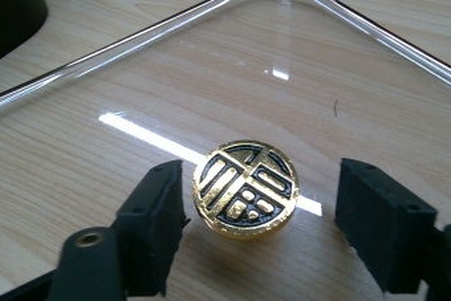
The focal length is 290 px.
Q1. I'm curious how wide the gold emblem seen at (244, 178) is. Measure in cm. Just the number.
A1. 3.2

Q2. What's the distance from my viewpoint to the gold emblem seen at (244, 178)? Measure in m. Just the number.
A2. 0.091

